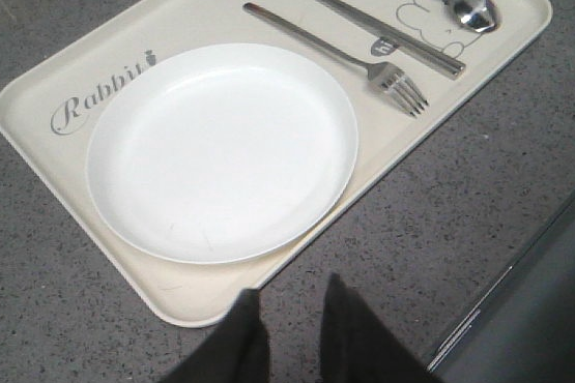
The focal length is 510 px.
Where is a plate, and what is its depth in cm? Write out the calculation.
Position in the image: (221, 153)
Endpoints: (86, 170), (358, 136)
Span in the image = √((358 − 86)² + (170 − 136)²) = 274 px
Real span ≈ 18.3 cm
Distance = focal length × real span ÷ span in the image = 510 × 18.3 ÷ 274 = 34.1 cm
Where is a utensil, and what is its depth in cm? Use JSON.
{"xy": [386, 78], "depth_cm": 36.3}
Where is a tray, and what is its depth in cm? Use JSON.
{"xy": [46, 112], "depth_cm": 39.4}
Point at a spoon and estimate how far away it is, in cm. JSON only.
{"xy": [477, 12], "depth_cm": 40.2}
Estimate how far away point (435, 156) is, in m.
0.35
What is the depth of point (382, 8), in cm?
42.2
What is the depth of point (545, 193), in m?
0.33
